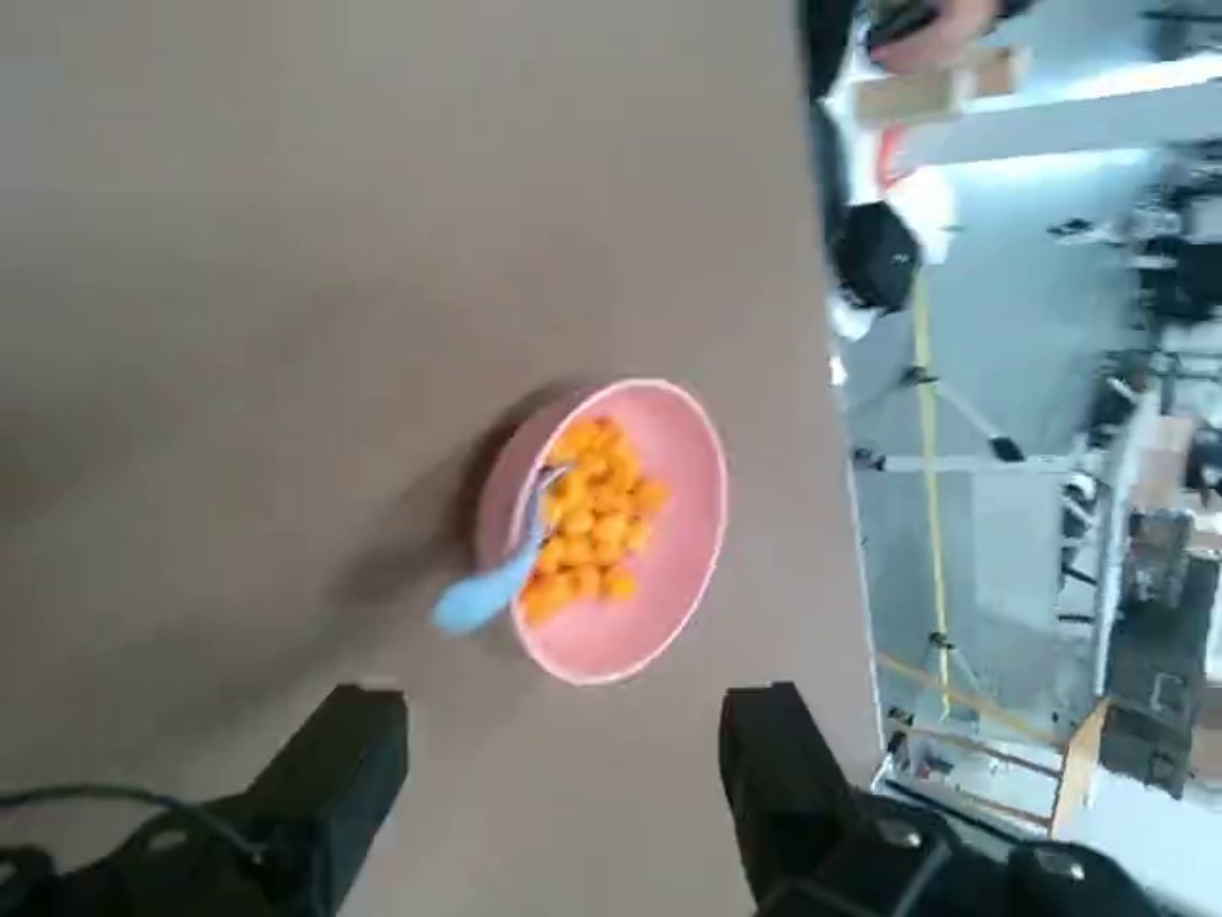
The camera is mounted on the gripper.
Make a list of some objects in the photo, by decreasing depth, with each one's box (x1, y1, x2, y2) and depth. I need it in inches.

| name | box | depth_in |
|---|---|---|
| orange food cube | [632, 478, 670, 514] | 14.8 |
| orange food cube | [622, 518, 651, 552] | 14.8 |
| orange food cube | [601, 567, 638, 600] | 14.4 |
| orange food cube | [594, 541, 624, 567] | 14.4 |
| orange food cube | [592, 512, 628, 544] | 14.2 |
| orange food cube | [607, 443, 642, 476] | 14.2 |
| orange food cube | [590, 483, 632, 516] | 14.2 |
| orange food cube | [569, 564, 601, 600] | 14.1 |
| orange food cube | [561, 535, 594, 567] | 14.0 |
| orange food cube | [590, 418, 624, 449] | 13.9 |
| orange food cube | [575, 451, 611, 481] | 13.9 |
| orange food cube | [535, 571, 573, 606] | 13.8 |
| orange food cube | [559, 508, 596, 537] | 13.7 |
| orange food cube | [561, 416, 601, 451] | 13.6 |
| pink bowl | [475, 378, 727, 686] | 13.6 |
| orange food cube | [535, 539, 565, 575] | 13.6 |
| orange food cube | [546, 436, 580, 466] | 13.5 |
| orange food cube | [519, 581, 561, 627] | 13.4 |
| orange food cube | [550, 474, 588, 512] | 13.4 |
| orange food cube | [542, 493, 565, 529] | 13.2 |

